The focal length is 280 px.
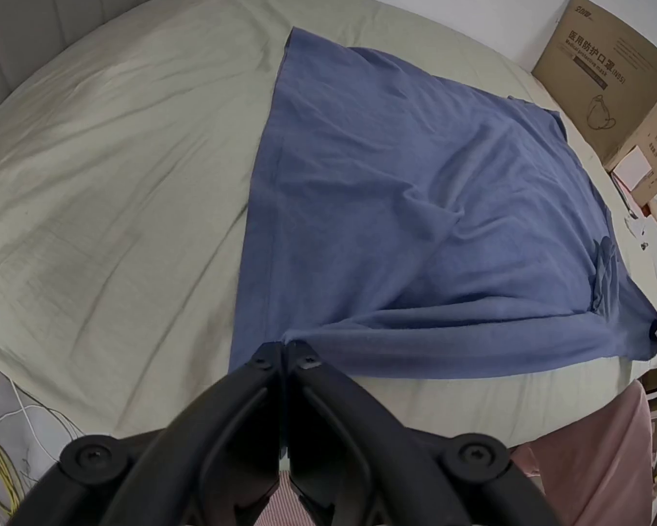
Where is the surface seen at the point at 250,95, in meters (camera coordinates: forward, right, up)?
(0.245, -0.077, 0.175)

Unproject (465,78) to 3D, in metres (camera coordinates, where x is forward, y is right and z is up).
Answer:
(0.434, 0.294, 0.354)

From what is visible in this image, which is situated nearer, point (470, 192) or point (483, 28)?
point (470, 192)

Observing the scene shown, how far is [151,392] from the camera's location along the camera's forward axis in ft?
0.40

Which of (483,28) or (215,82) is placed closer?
(215,82)

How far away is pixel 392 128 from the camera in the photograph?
0.27 meters

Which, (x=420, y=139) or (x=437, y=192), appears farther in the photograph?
(x=420, y=139)

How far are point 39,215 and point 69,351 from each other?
121 mm

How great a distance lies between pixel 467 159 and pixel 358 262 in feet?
0.63

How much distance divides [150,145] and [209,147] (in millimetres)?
55

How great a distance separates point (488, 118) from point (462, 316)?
0.32 meters

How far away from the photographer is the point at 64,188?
15.0 centimetres

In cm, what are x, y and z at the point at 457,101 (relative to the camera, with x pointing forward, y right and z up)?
(33.7, 20.1, 22.7)

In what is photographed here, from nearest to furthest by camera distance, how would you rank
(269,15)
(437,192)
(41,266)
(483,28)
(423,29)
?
(41,266)
(437,192)
(269,15)
(423,29)
(483,28)

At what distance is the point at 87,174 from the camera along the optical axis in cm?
16.1

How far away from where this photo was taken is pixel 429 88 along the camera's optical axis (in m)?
0.33

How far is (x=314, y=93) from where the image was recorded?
26.6 cm

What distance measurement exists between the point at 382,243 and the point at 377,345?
7.7 cm

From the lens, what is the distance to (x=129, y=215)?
159 millimetres

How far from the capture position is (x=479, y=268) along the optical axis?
0.22m

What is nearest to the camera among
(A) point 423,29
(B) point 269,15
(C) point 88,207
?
(C) point 88,207

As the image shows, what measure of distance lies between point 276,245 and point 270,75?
230 mm

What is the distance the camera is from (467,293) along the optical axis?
0.21m
